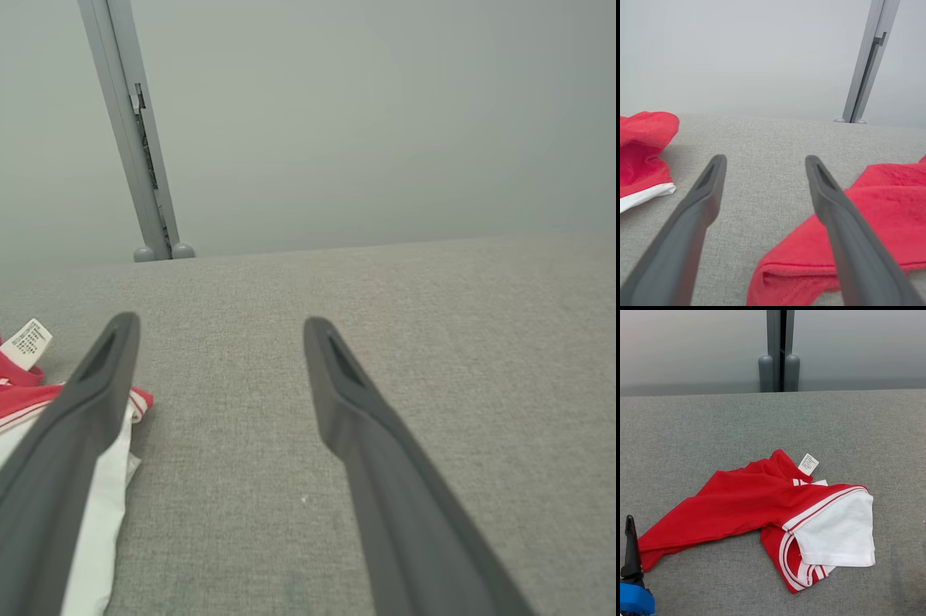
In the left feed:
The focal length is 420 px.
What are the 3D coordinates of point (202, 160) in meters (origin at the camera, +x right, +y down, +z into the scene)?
(-0.162, -0.227, 0.624)

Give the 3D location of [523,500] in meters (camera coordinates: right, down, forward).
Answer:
(0.098, 0.089, 0.213)

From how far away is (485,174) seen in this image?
0.669m

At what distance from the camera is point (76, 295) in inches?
14.29

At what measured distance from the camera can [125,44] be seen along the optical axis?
20.67 inches

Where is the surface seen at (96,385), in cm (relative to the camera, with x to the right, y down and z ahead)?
(-4.1, 1.5, 7.6)

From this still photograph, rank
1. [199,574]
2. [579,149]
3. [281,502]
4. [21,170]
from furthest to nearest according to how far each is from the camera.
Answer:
[579,149], [21,170], [281,502], [199,574]

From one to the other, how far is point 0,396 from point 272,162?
1.704 feet

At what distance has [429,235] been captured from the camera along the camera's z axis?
721mm

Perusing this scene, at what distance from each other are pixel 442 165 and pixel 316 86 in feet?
0.721

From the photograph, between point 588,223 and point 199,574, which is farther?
point 588,223

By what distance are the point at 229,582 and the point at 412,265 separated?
298 millimetres

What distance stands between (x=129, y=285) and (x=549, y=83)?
59.6 centimetres

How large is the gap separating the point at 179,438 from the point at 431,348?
17.3 cm

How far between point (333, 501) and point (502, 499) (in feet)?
0.254

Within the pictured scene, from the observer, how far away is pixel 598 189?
69.4 cm

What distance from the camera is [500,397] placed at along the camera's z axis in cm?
26.5

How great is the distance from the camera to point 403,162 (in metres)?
0.649

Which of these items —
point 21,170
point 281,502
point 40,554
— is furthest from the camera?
point 21,170

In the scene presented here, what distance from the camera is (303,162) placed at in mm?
638

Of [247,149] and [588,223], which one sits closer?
[247,149]

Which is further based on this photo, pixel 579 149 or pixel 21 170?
pixel 579 149

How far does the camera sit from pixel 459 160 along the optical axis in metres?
0.655
